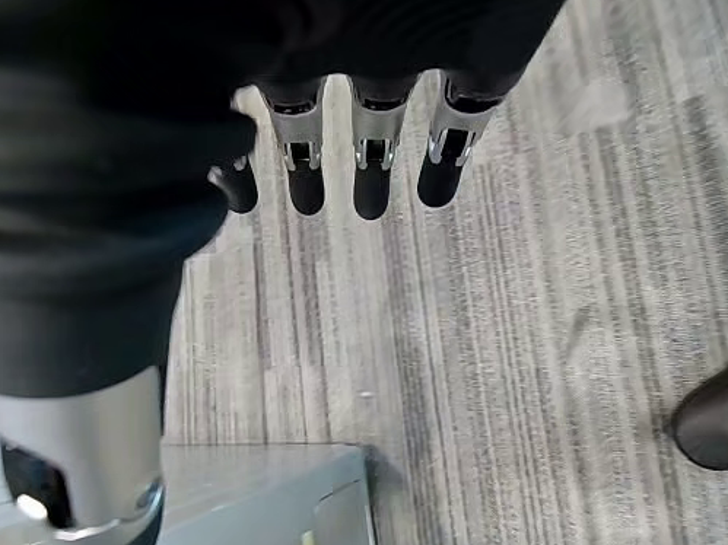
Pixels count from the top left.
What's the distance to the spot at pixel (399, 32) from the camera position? Around 0.076 meters
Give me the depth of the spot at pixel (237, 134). Around 0.065 meters
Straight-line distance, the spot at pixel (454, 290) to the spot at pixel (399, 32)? Around 0.406 meters
